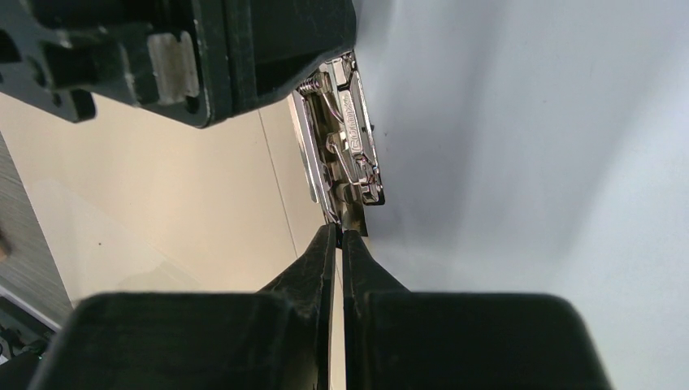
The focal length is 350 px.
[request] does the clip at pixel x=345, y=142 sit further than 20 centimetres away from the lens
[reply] no
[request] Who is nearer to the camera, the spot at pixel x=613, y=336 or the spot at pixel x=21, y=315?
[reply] the spot at pixel x=613, y=336
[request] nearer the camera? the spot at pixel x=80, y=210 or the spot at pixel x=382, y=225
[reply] the spot at pixel x=382, y=225
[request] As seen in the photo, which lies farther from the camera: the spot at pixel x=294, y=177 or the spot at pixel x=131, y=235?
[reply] the spot at pixel x=131, y=235
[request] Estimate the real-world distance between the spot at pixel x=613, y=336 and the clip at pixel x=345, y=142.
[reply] 12.2 centimetres
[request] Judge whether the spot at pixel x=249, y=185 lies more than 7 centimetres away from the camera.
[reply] yes
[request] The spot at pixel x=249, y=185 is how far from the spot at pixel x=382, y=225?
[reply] 7.0 centimetres
